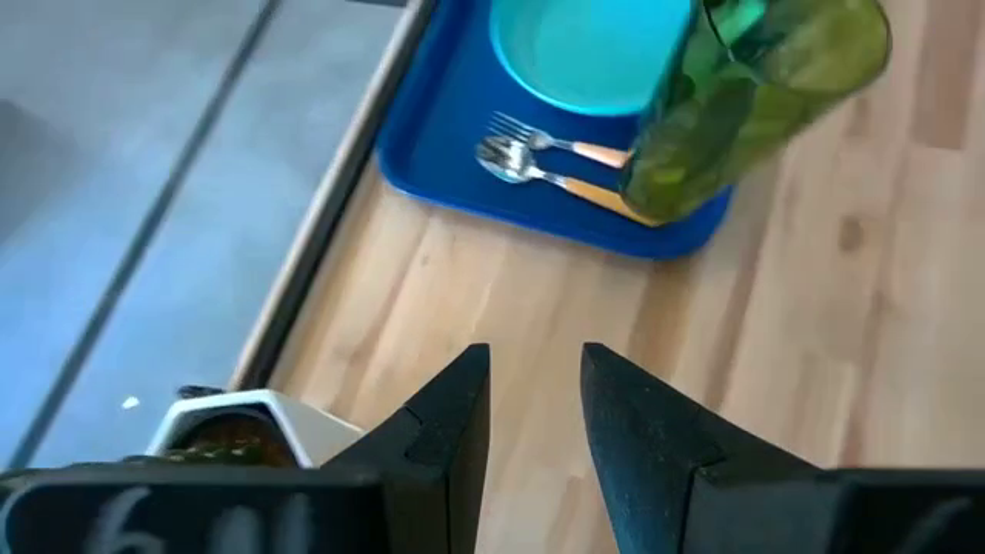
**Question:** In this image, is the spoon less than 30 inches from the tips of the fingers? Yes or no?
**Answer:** yes

